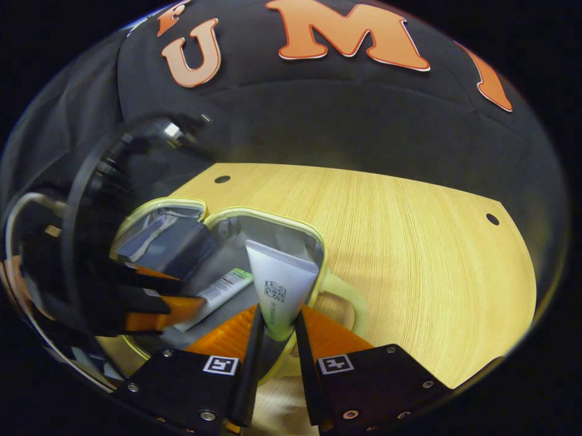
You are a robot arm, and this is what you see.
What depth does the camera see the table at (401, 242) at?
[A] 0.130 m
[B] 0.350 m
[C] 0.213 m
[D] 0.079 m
[B] 0.350 m
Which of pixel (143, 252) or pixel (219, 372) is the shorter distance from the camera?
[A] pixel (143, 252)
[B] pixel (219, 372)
[B] pixel (219, 372)
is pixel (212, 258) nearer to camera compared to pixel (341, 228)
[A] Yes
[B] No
[A] Yes
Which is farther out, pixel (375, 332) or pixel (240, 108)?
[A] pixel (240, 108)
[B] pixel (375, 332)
[A] pixel (240, 108)
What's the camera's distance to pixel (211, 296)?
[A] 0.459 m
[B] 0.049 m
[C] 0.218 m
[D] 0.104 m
[C] 0.218 m
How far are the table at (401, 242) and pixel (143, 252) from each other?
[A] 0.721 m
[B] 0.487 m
[B] 0.487 m
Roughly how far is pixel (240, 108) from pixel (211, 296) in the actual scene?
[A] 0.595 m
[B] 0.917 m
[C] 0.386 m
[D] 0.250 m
[A] 0.595 m
